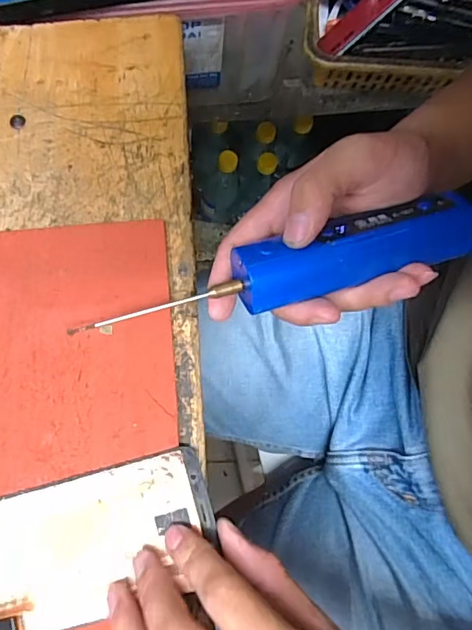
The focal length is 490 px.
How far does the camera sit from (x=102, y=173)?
0.315 m

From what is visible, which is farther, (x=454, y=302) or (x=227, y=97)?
(x=227, y=97)

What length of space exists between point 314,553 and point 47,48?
18.21 inches

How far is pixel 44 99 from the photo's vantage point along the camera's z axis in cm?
32.4

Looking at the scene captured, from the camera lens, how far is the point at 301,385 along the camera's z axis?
1.545 ft

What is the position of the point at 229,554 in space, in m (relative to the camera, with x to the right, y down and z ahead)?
(-0.005, 0.122, 0.253)

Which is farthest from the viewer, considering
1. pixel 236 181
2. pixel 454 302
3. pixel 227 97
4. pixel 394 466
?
pixel 236 181

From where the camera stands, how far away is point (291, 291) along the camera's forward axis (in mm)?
275

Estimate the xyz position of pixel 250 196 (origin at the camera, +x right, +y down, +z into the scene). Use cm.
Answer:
(2.1, -21.2, 88.2)

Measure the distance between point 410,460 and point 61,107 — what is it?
371 millimetres

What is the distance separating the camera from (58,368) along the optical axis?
0.909 ft

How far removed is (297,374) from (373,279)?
0.655 ft

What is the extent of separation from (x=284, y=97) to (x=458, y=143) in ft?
0.902

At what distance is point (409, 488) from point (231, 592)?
0.790ft

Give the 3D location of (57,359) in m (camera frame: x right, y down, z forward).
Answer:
(-0.106, 0.026, 0.279)

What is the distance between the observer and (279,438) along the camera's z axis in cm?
50.3

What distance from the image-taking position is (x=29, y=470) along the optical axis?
26.1 centimetres

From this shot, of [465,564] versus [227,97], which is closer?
[465,564]

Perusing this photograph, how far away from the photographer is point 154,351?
0.286 meters

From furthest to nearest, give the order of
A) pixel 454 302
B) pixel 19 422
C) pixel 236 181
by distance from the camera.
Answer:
1. pixel 236 181
2. pixel 454 302
3. pixel 19 422

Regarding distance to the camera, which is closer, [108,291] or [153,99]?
[108,291]

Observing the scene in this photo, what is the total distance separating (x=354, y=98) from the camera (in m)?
0.550

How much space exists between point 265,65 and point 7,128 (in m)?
0.281
